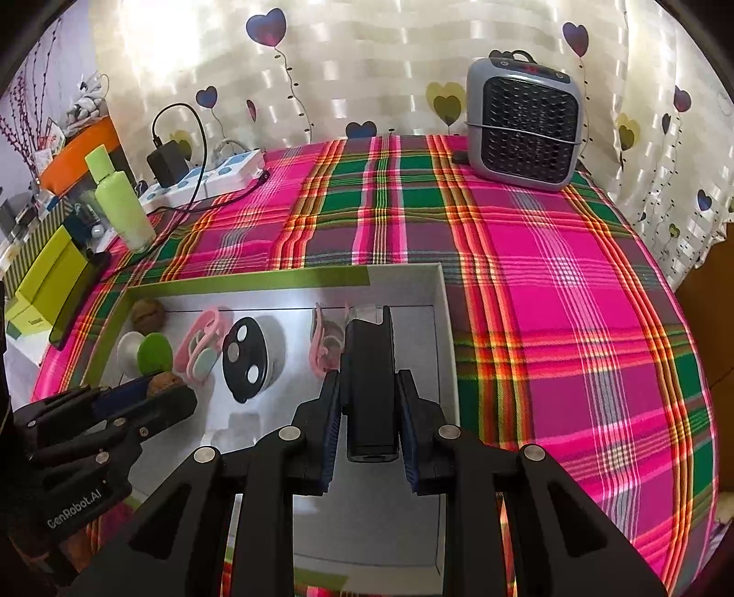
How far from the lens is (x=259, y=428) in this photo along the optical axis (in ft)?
0.44

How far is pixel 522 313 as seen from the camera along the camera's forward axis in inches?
6.12

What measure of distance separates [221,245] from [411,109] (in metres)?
0.34

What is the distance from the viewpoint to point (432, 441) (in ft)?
0.25

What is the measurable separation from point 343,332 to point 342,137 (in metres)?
0.35

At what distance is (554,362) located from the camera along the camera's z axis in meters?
0.13

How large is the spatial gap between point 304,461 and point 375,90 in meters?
0.45

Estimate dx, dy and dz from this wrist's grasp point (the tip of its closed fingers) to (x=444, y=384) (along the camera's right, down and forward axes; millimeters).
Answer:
(35, -2, -7)

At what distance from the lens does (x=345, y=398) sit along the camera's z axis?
0.10 metres

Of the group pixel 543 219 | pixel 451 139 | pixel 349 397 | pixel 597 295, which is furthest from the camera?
pixel 451 139

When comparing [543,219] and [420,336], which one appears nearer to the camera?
[420,336]

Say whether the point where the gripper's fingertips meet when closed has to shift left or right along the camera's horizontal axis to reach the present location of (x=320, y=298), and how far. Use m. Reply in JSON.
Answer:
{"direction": "left", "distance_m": 0.027}

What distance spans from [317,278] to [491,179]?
0.21m

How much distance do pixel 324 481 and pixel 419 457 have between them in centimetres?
2.8

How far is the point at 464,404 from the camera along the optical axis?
0.13m

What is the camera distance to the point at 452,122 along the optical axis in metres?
0.35

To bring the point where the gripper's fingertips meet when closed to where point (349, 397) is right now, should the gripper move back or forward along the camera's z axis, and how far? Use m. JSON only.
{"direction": "back", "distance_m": 0.026}

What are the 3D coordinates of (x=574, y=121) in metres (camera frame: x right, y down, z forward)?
(0.190, -0.170, 0.160)

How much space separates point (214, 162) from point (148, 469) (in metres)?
0.37

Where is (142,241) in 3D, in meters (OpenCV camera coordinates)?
(-0.282, -0.084, 0.269)

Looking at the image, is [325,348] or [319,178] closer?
[325,348]

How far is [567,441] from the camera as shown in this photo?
0.347ft

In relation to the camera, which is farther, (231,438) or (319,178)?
(319,178)

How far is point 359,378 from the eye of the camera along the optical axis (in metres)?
0.11

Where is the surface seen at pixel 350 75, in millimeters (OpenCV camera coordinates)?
(-22, -335, 303)

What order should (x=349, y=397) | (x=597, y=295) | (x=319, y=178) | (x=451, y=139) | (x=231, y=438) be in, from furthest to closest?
1. (x=451, y=139)
2. (x=319, y=178)
3. (x=597, y=295)
4. (x=231, y=438)
5. (x=349, y=397)

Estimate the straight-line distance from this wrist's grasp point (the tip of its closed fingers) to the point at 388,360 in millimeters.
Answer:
26
